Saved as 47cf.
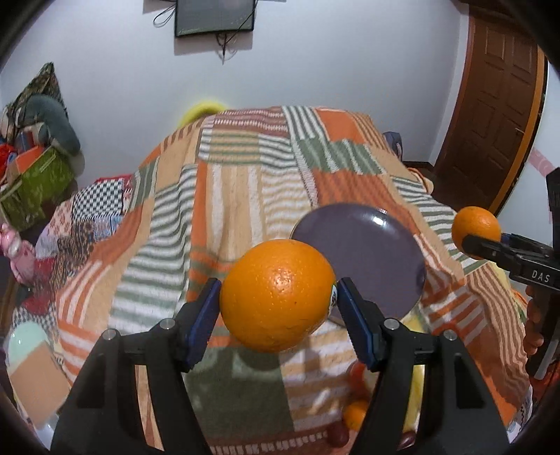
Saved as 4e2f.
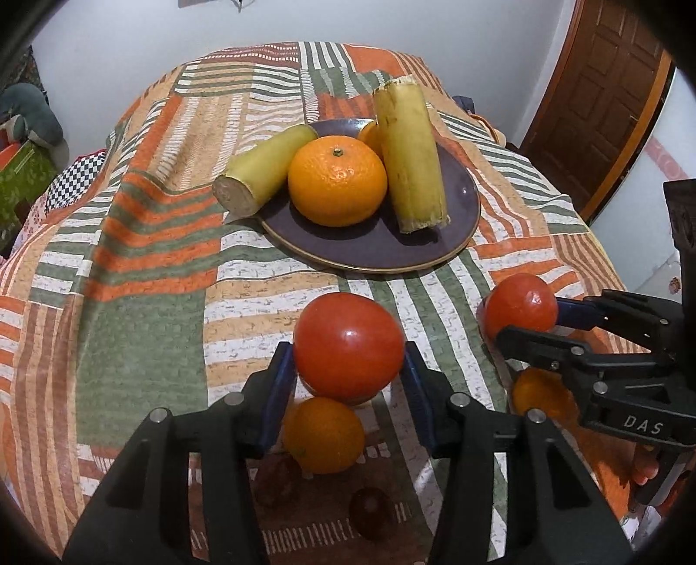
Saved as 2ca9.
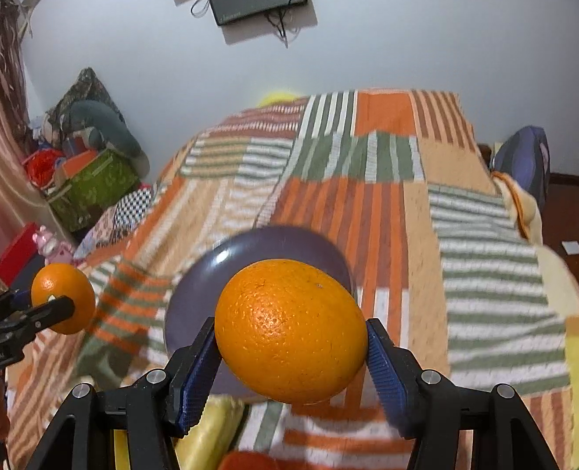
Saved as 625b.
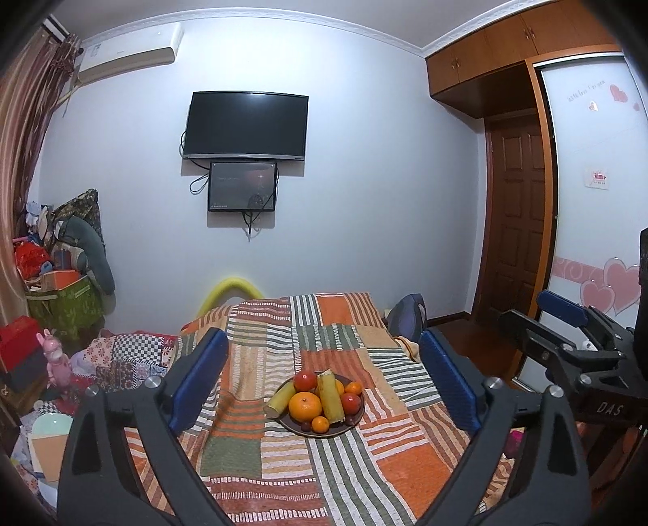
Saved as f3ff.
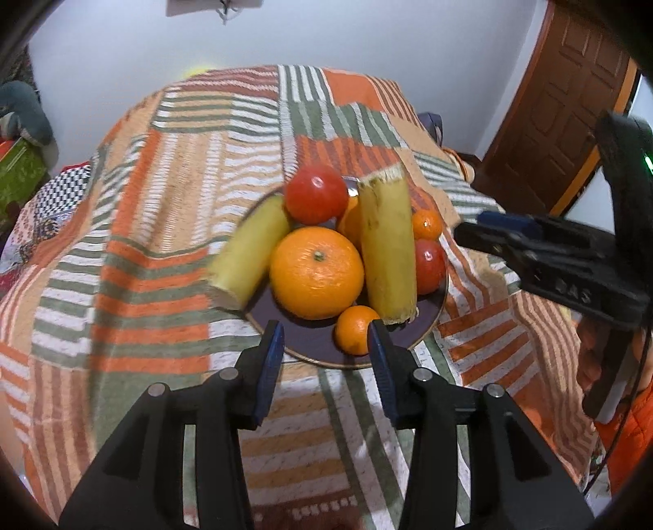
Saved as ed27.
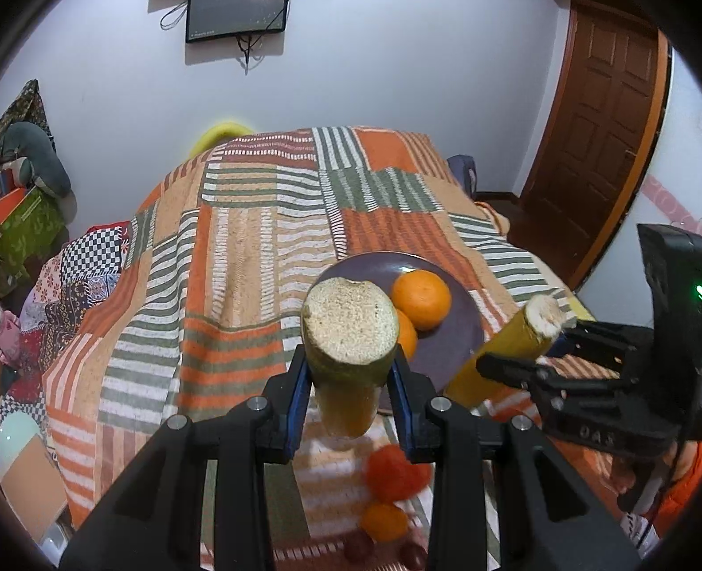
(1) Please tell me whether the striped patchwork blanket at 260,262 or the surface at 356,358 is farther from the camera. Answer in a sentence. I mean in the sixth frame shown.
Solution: From the camera's viewpoint, the farther of the striped patchwork blanket at 260,262 and the surface at 356,358 is the striped patchwork blanket at 260,262.
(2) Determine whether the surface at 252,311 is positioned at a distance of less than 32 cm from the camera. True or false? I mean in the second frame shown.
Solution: True.
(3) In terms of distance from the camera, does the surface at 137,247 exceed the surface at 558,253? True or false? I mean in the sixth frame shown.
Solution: False.
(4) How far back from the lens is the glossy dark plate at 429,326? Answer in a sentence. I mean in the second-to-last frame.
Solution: The glossy dark plate at 429,326 has a depth from the camera of 18.6 cm.
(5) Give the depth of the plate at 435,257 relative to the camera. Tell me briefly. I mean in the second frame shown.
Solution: The plate at 435,257 is at a depth of 17.0 cm.
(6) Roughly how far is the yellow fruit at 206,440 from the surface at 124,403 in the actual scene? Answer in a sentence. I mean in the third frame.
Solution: The real-world distance between the yellow fruit at 206,440 and the surface at 124,403 is approximately 12.6 cm.
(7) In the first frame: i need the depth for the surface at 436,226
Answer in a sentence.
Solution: The surface at 436,226 has a depth from the camera of 33.2 cm.
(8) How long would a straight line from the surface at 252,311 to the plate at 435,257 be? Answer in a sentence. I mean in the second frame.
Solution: The Euclidean distance from the surface at 252,311 to the plate at 435,257 measures 12.0 cm.
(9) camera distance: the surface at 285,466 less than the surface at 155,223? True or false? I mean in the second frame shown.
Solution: True.
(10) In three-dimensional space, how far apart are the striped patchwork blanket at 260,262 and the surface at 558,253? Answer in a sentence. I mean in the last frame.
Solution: The distance from the striped patchwork blanket at 260,262 to the surface at 558,253 is 206.0 cm.
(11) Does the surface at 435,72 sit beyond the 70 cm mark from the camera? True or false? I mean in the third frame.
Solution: True.
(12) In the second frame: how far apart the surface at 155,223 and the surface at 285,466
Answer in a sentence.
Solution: Taking depth into account, the surface at 155,223 and the surface at 285,466 are 20.2 cm apart.
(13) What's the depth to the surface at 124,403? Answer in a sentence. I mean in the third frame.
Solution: From where the picture was taken, the surface at 124,403 is about 5.7 cm away.
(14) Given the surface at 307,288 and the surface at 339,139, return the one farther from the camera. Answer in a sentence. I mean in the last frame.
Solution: Looking at the surface at 307,288 and the surface at 339,139, the one further back is the surface at 339,139.
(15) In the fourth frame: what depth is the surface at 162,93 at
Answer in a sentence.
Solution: The surface at 162,93 appears at a camera distance of 106.6 cm.
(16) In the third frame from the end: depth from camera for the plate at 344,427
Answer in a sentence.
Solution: The range from the camera to the plate at 344,427 is 40.4 cm.
